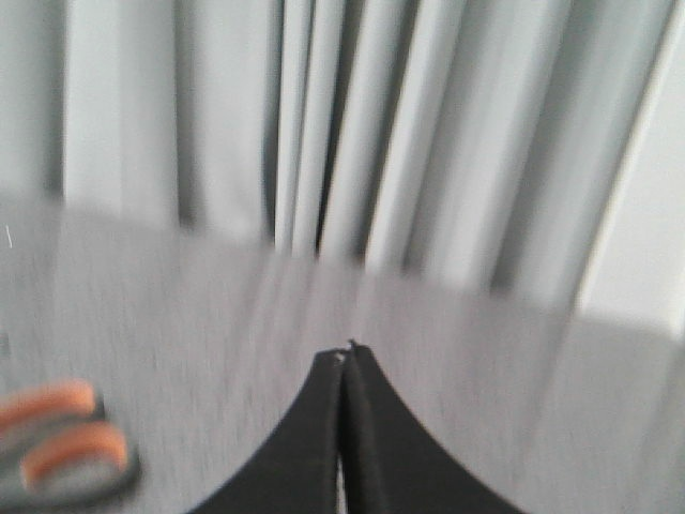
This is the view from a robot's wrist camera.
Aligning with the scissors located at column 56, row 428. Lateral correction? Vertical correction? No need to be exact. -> left 14 centimetres, down 10 centimetres
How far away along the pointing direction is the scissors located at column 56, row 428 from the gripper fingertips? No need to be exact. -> 11 centimetres
